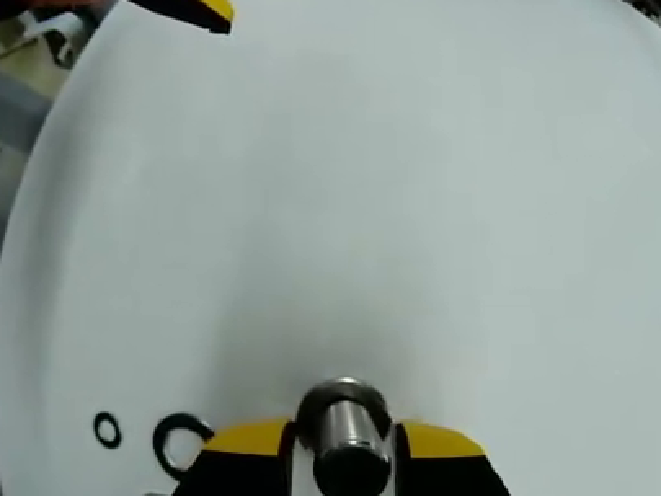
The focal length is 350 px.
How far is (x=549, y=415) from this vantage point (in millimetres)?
126

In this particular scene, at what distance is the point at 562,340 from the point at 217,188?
17.9cm

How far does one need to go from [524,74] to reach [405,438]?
0.707ft

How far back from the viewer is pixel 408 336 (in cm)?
13.7

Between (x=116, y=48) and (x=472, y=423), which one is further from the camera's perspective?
(x=116, y=48)

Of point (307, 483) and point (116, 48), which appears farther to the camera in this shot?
point (116, 48)

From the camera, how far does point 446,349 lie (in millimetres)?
136

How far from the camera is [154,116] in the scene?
0.552ft

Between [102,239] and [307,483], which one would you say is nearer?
[307,483]

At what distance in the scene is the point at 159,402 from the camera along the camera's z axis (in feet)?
0.425

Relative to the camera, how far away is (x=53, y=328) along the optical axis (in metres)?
0.138

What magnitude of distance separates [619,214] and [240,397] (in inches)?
8.91

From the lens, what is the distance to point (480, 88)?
0.171 meters

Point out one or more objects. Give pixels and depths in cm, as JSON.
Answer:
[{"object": "large bolt", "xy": [346, 446], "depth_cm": 7.1}]

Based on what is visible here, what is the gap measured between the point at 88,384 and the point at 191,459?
6.4 centimetres

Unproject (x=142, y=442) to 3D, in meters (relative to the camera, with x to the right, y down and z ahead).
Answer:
(-0.087, 0.088, 0.124)

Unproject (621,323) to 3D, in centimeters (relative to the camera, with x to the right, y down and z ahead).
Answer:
(15.8, 3.8, 13.7)

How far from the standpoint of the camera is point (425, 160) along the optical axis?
0.158 metres
